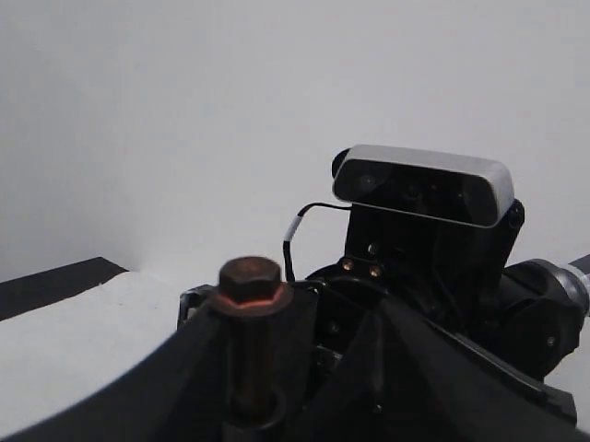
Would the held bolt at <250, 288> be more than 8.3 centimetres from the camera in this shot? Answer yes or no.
Yes.

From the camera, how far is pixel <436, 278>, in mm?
It's 214 millimetres away.

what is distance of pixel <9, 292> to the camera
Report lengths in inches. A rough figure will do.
24 inches or so.

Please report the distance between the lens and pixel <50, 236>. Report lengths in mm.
Depth: 858 millimetres.

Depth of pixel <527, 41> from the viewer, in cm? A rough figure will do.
The camera is 59 centimetres from pixel <527, 41>.

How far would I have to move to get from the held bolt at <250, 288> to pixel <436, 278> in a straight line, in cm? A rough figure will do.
Approximately 13 centimetres.

